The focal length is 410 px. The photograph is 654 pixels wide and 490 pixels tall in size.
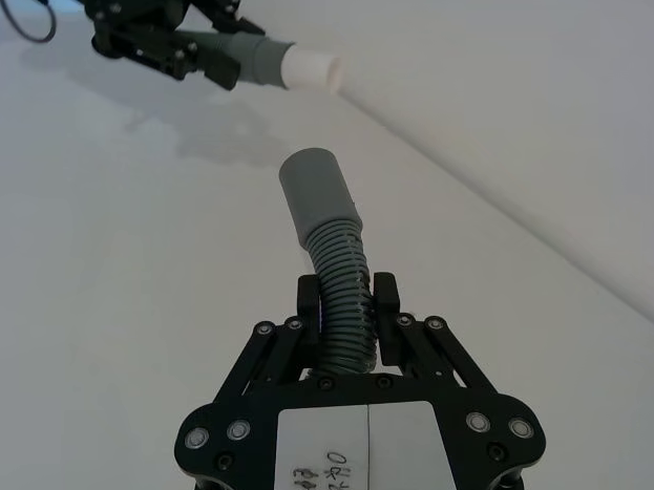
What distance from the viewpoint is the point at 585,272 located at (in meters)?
0.33

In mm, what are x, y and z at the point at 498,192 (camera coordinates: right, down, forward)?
(155, -48, 371)

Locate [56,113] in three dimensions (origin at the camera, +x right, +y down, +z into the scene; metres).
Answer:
(-0.241, -0.117, 0.366)

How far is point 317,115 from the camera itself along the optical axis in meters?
0.42

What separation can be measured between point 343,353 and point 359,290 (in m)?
0.02

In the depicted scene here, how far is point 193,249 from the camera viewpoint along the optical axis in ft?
0.98

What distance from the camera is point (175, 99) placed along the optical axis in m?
0.40

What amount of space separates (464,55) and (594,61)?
0.10m

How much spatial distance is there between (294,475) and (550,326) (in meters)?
0.26

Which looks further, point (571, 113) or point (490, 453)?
point (571, 113)

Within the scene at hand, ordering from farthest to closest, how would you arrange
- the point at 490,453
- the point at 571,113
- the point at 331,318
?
the point at 571,113
the point at 331,318
the point at 490,453

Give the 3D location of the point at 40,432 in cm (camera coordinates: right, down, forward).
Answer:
(-14.6, 9.6, 21.0)

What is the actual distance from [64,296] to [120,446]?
0.342ft

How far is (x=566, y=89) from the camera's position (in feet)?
0.98

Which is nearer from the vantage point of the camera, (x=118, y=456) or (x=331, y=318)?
(x=331, y=318)

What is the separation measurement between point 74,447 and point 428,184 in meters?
0.32

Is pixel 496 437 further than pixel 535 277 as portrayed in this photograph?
No

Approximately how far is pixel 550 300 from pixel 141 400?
28.3cm

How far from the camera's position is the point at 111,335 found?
0.816 ft

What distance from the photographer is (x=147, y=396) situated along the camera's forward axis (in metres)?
0.23

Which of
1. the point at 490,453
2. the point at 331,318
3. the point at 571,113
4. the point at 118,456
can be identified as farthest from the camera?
the point at 571,113

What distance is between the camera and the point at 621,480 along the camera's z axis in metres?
0.22

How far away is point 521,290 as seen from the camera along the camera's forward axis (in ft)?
1.01
